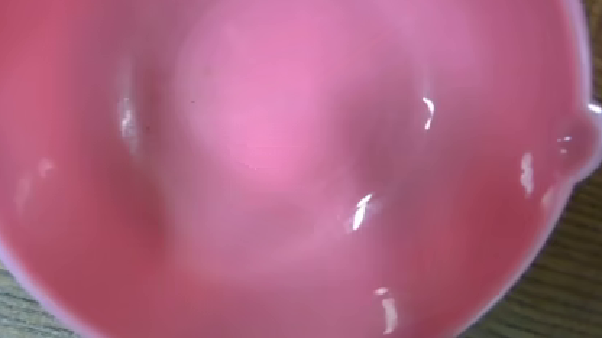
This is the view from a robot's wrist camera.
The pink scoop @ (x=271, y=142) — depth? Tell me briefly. 88 mm from the camera.
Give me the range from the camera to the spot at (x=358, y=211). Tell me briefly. 89 mm.
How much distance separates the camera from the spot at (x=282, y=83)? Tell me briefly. It's 87 mm away.
